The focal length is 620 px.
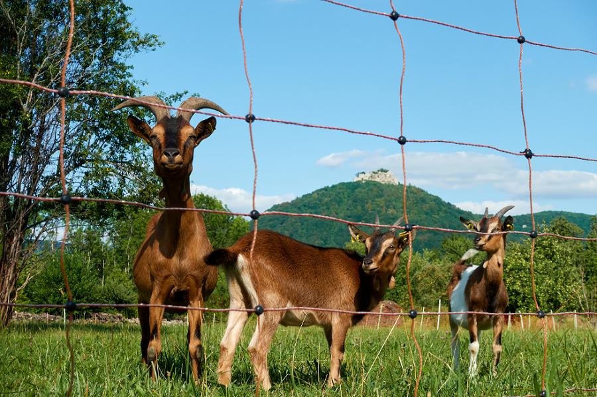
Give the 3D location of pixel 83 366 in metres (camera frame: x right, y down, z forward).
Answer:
(-1.86, 1.46, 5.39)

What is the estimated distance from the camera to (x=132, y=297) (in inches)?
1017

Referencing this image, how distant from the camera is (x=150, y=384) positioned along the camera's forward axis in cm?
457

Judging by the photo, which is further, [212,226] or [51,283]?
[212,226]

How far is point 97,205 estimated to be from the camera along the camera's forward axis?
1769cm

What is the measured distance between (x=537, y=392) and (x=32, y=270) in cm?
1760

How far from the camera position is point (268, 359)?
6258 mm

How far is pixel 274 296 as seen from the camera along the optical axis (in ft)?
18.4

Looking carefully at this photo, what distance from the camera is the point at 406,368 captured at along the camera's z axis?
5.22 meters

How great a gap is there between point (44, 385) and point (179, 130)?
6.92 ft

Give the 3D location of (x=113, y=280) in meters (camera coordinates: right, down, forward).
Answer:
(-8.24, 3.64, 27.78)

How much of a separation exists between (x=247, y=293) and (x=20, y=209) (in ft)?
41.9

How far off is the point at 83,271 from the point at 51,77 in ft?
27.0

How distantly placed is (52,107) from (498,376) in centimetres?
1401

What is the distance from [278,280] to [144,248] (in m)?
1.33

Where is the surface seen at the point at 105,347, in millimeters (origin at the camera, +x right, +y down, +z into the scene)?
(-2039, 1574, 6570)

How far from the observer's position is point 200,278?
517cm

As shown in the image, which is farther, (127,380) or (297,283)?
(297,283)

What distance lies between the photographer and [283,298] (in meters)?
5.68

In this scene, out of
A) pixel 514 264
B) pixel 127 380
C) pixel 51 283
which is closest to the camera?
pixel 127 380

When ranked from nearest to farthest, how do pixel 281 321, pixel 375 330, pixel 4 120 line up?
pixel 281 321
pixel 375 330
pixel 4 120

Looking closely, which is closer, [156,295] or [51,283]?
[156,295]

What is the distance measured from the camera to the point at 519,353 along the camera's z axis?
257 inches
